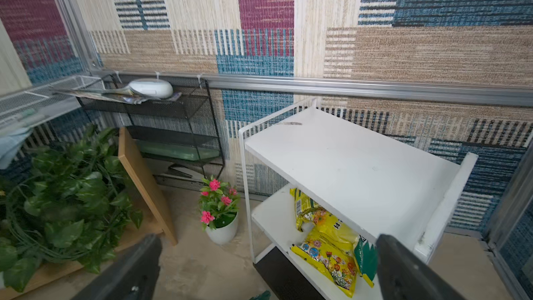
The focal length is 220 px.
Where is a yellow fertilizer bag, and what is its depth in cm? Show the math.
Location: (322, 251)
Opposite edges: (321, 272), (345, 242)
Size in pixels = √((345 − 321)² + (272 − 242)²) = 38 px
Actual size ≈ 6.0 cm
Depth = focal length × actual size ÷ size in pixels = 220 × 6.0 ÷ 38 = 34.7 cm
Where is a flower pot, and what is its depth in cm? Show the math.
Location: (222, 235)
Opposite edges: (209, 237), (237, 225)
Size in pixels = √((237 − 209)² + (237 − 225)²) = 30 px
Actual size ≈ 7.9 cm
Depth = focal length × actual size ÷ size in pixels = 220 × 7.9 ÷ 30 = 57.9 cm
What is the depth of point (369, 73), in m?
0.55
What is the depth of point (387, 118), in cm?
58.9
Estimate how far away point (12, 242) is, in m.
0.43
